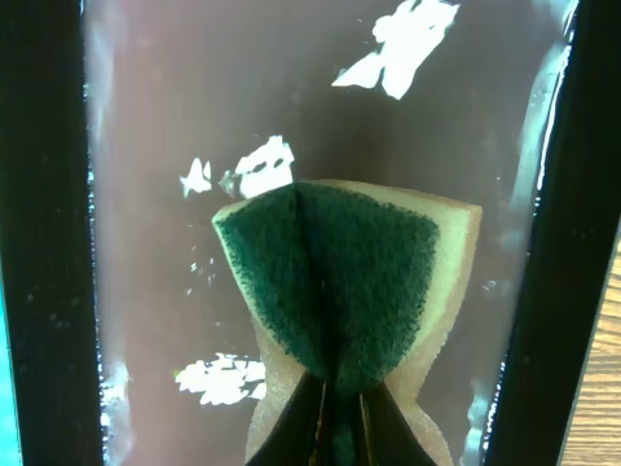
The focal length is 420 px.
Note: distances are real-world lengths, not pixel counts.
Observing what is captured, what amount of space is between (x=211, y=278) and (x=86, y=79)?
0.086 m

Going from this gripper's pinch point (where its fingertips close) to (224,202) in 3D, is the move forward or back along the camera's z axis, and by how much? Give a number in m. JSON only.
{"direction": "forward", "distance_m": 0.069}

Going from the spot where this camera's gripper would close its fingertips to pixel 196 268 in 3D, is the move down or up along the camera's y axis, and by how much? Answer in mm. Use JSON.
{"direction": "up", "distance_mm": 20}

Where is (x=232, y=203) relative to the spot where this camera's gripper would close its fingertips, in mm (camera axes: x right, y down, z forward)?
(-36, -46, 69)

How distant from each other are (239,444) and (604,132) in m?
0.190

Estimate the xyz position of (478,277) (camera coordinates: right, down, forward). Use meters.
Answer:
(0.068, 0.018, 0.165)

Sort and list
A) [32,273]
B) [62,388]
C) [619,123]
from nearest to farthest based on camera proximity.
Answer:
[619,123]
[32,273]
[62,388]

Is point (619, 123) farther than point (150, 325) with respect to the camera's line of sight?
No

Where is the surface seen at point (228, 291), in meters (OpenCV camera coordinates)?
(-0.033, 0.024, 0.174)

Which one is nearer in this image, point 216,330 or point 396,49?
point 396,49

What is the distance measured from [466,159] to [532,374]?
8.8cm

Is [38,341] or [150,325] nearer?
[38,341]

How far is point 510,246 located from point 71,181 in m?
0.167

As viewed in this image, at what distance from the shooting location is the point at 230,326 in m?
0.178

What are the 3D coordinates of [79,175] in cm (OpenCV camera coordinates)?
(-8.4, -2.1, 15.9)

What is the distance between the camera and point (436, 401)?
18.0 centimetres

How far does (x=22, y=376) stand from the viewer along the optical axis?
0.483 feet

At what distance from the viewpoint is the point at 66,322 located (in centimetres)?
16.4

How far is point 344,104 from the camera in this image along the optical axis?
15.2cm

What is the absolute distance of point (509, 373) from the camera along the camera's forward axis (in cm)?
17.2

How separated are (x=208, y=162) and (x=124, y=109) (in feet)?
0.115

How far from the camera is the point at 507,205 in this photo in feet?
0.516

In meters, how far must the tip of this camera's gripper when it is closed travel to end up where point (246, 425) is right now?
0.113

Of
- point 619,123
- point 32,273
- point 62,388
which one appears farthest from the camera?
point 62,388

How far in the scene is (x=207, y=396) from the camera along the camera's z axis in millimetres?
186

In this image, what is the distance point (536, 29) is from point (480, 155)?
1.86 inches

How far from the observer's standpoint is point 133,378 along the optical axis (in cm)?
18.6
